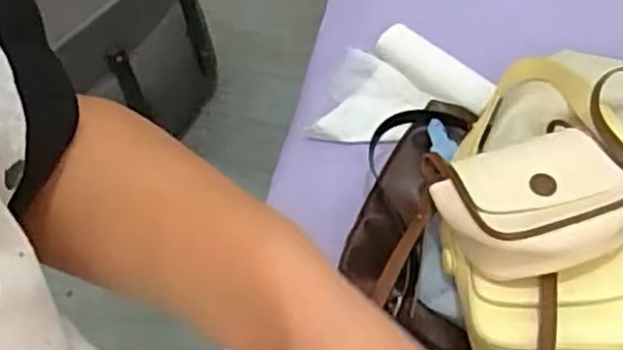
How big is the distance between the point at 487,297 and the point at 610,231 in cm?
14.2

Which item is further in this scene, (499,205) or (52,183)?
(499,205)

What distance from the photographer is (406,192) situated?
0.866 metres

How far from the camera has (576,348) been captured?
720 millimetres

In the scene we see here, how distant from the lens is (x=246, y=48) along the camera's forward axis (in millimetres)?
1784

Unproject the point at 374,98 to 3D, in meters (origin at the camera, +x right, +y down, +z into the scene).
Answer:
(0.090, -0.108, 1.008)

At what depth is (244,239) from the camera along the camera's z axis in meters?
0.318

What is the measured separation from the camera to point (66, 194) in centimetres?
35.2

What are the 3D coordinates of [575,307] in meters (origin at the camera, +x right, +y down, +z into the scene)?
(0.269, 0.134, 0.734)

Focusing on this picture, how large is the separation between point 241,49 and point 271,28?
0.093 metres

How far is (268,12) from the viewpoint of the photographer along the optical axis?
183.7 cm

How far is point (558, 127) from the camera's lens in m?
0.821

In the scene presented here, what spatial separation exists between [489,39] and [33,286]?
168.9 cm

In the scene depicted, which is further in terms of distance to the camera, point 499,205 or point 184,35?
point 184,35

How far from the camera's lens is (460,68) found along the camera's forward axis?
99.9 cm

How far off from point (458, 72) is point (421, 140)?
0.153 meters

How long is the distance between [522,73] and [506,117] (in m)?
0.067

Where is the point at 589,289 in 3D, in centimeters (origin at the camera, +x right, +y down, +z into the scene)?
(28.7, 11.8, 73.9)

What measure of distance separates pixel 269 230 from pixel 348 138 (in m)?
0.685

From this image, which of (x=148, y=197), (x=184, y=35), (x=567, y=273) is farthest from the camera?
(x=184, y=35)

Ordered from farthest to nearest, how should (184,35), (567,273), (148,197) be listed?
(184,35)
(567,273)
(148,197)

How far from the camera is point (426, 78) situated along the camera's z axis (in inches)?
40.11

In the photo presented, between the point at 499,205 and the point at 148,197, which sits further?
the point at 499,205
